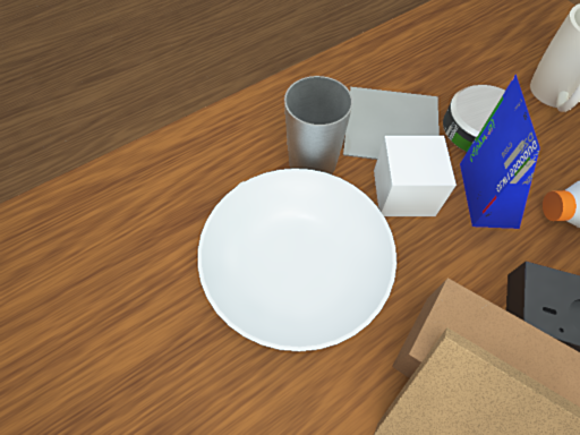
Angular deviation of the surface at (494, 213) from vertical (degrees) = 0
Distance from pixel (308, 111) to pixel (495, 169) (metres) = 0.190
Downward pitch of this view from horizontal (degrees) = 61
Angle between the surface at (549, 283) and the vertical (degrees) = 90
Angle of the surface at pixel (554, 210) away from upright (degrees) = 0
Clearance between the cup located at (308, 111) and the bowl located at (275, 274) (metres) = 0.009
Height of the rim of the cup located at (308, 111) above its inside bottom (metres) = 0.094
